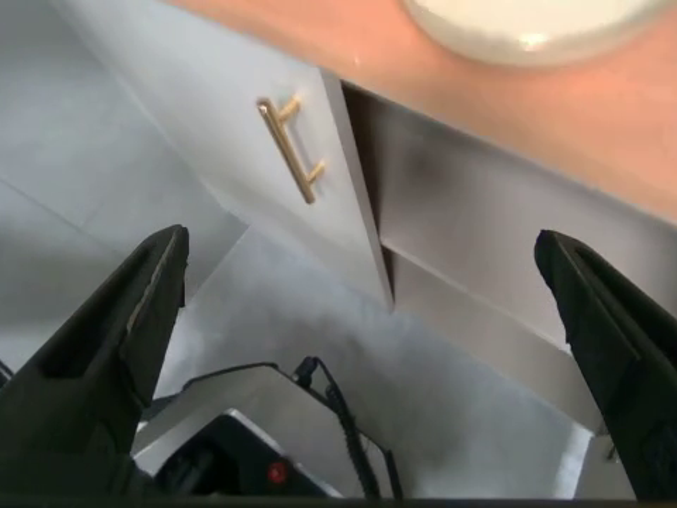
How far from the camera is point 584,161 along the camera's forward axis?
180mm

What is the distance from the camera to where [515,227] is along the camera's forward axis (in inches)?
20.74

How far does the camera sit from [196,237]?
97.5 cm

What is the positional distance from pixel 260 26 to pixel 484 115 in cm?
13.1

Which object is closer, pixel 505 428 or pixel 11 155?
pixel 11 155

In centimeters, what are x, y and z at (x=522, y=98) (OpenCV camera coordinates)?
(7.7, -6.6, 19.6)

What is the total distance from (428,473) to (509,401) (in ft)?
0.653

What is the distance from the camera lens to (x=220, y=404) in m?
0.729

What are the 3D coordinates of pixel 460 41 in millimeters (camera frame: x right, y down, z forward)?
(54, -95, 207)

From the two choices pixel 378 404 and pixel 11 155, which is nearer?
pixel 11 155

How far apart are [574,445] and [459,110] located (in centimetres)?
80.9

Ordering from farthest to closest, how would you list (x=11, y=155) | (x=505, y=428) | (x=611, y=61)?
1. (x=505, y=428)
2. (x=11, y=155)
3. (x=611, y=61)

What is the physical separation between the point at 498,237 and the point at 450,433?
1.556 feet

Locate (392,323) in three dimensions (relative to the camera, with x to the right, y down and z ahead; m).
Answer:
(0.109, 0.142, 0.945)

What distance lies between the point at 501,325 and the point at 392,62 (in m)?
0.572

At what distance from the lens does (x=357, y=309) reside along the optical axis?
38.16 inches

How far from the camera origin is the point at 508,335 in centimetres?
70.1

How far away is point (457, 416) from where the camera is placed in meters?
0.864

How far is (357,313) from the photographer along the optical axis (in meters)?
0.966

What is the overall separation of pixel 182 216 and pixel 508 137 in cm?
80.5

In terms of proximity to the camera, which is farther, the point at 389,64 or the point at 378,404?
the point at 378,404

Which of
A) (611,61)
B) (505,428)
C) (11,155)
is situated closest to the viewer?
(611,61)

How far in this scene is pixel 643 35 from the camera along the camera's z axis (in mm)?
201
